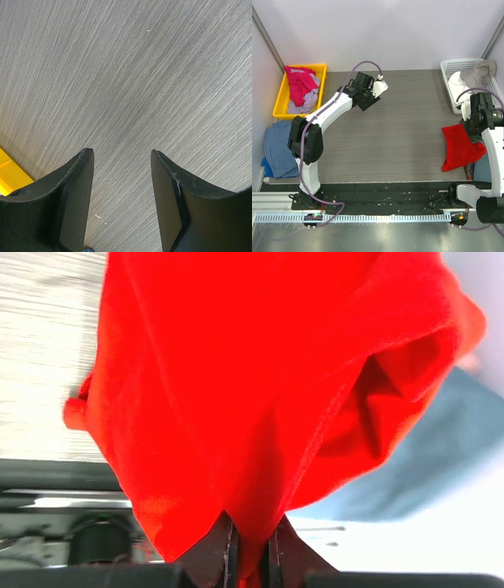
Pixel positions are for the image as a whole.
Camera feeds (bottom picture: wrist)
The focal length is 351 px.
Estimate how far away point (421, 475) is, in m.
0.342
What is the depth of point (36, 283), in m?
0.243
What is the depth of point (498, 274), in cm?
30.9
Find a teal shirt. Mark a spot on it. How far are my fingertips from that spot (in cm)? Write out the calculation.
Where the fingertips would meet: pixel (256, 508), depth: about 14.9 cm
Teal shirt: pixel (422, 475), depth: about 34.2 cm
Ahead = object depth - fingertip depth = 34.2 - 14.9 = 19.3 cm
Right of the fingertips: about 16.0 cm
Down from the fingertips: about -0.8 cm
Distance = sqrt(ahead^2 + right^2 + down^2) = sqrt(19.3^2 + 16.0^2 + (-0.8)^2) = 25.1 cm
